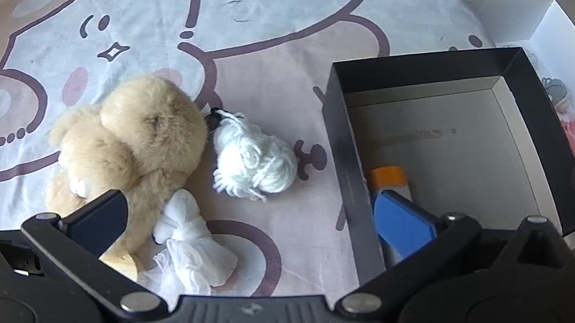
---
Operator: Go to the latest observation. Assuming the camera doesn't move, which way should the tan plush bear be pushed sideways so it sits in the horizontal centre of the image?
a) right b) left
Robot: a) right
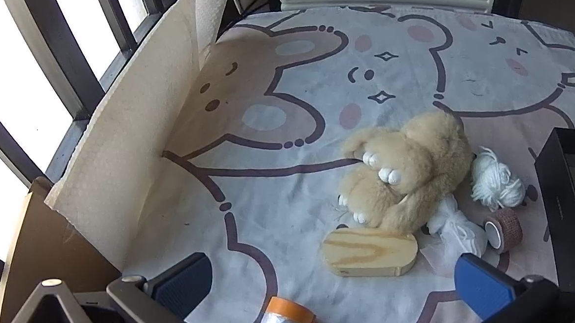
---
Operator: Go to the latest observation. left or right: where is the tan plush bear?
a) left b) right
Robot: b) right
